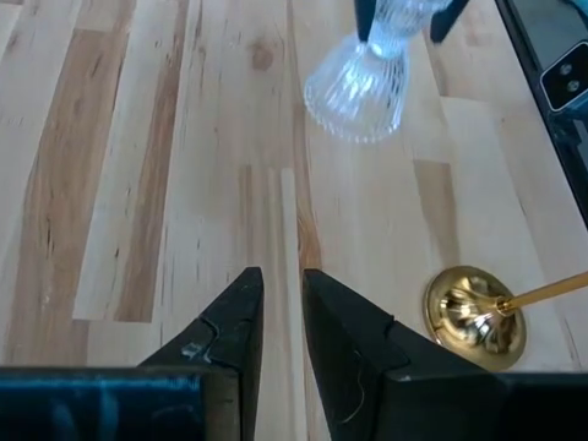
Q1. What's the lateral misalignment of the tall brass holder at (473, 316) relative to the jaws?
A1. The left/right displacement of the tall brass holder at (473, 316) relative to the tool tip is 131 millimeters to the right.

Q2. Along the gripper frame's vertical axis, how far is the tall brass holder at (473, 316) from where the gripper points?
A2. The TCP, moving up or down in the end effector's frame to center on the tall brass holder at (473, 316), needs to go 82 millimeters down.

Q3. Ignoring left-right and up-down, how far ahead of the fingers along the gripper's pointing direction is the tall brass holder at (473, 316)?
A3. The along-axis distance from the fingertips to the tall brass holder at (473, 316) works out to 115 millimeters.

